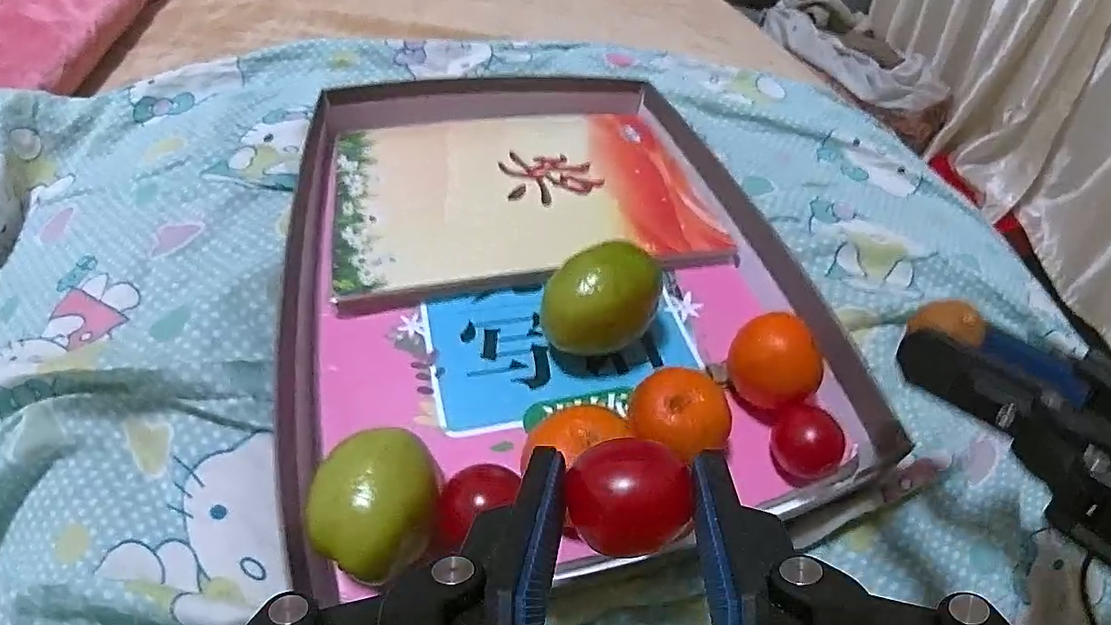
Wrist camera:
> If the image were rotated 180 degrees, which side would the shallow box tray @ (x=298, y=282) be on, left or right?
right
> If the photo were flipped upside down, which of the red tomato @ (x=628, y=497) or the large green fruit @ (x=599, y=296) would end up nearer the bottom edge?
the large green fruit
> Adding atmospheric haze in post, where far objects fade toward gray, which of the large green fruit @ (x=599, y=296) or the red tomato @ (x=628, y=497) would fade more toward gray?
the large green fruit
